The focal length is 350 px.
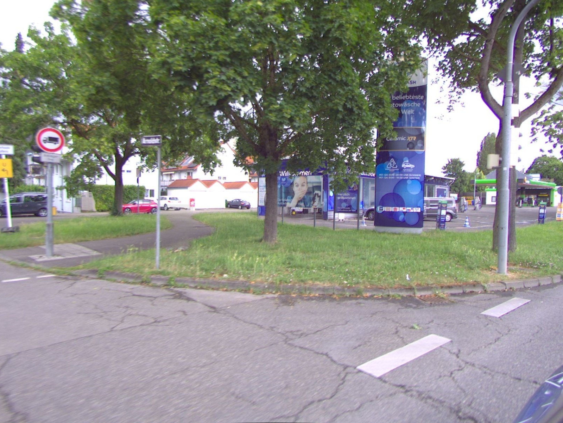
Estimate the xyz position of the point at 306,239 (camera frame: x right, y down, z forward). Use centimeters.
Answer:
(81, 87, 1123)

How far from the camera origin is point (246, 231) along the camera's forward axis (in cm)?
1257

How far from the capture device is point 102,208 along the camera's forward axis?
33.0 metres

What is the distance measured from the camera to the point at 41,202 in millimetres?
26375

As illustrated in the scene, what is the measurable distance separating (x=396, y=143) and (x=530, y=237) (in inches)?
251

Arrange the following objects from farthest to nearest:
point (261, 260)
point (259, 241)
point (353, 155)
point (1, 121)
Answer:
1. point (1, 121)
2. point (353, 155)
3. point (259, 241)
4. point (261, 260)

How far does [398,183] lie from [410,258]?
7637 millimetres

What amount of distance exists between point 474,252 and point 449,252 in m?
0.59

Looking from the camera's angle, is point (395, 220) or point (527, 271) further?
point (395, 220)

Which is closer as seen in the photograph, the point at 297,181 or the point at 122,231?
the point at 122,231

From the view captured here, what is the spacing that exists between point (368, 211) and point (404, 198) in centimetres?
1061

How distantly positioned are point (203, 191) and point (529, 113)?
40959 mm

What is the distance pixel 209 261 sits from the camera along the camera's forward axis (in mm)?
7513

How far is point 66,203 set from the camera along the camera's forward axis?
130 feet

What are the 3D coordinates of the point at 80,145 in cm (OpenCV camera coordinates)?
(-848, -267, 1452)

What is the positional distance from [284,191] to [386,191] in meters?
5.11

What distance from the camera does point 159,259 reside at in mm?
7221

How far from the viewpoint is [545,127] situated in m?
31.1

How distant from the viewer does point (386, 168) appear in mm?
15483

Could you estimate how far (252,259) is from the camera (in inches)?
293

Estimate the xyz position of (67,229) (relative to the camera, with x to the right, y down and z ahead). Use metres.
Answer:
(-7.57, 0.60, 12.22)

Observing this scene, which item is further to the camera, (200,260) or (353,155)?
(353,155)

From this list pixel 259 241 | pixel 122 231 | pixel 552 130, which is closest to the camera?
pixel 259 241
